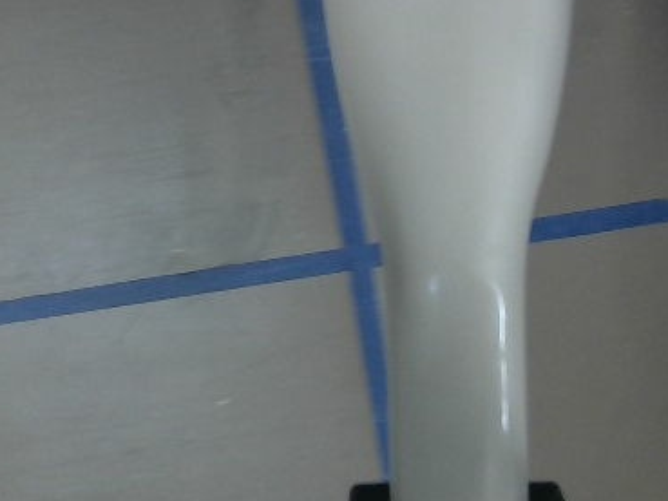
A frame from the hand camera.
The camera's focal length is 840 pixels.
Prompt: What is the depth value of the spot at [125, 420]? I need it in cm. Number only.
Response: 35.6

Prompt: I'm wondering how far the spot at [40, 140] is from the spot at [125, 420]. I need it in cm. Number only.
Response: 12.1

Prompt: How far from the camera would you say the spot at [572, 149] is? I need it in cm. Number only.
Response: 29.9

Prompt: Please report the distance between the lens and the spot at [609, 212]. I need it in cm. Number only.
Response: 30.8

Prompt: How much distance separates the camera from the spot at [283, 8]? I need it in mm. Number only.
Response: 285

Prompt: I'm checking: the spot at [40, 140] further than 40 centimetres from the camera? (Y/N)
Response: N

